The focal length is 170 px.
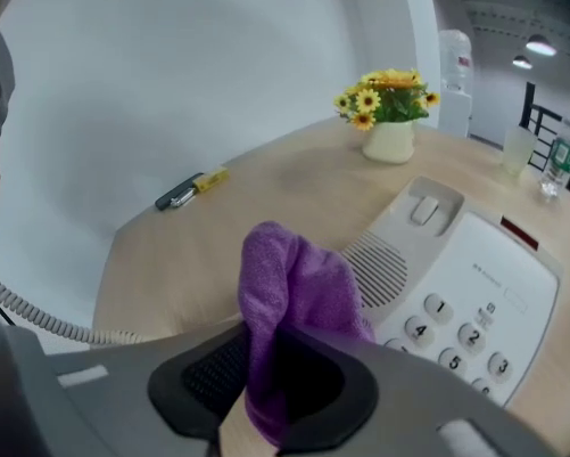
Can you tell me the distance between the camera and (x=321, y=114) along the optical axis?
0.67 meters

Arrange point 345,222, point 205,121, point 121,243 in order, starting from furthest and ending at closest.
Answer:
1. point 205,121
2. point 121,243
3. point 345,222

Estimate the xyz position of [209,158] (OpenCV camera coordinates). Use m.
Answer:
(-0.242, -0.231, 0.514)

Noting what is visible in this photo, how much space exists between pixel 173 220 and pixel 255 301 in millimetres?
350

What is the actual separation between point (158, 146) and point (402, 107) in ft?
1.97

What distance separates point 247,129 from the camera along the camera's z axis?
1.777ft

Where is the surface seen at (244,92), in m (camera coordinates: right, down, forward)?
(-0.124, -0.444, 0.475)

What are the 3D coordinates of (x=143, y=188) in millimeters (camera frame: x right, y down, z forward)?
(-431, -131, 427)

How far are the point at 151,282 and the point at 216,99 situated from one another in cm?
53.3

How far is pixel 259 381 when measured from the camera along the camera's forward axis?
82 mm

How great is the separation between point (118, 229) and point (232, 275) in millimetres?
524

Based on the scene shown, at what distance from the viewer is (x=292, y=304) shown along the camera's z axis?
106mm

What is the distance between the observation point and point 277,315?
0.314 feet

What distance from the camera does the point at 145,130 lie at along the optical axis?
362 millimetres

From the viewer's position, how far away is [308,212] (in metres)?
0.25

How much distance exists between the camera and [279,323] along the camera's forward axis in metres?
0.10

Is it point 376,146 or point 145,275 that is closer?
point 145,275

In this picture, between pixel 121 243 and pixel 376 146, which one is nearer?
pixel 376 146

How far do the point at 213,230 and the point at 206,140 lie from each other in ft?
1.22

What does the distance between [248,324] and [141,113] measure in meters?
0.58

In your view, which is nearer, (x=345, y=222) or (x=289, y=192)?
(x=345, y=222)

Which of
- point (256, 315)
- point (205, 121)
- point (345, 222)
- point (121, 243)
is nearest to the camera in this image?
point (256, 315)

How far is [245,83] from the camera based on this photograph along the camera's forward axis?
0.46 m
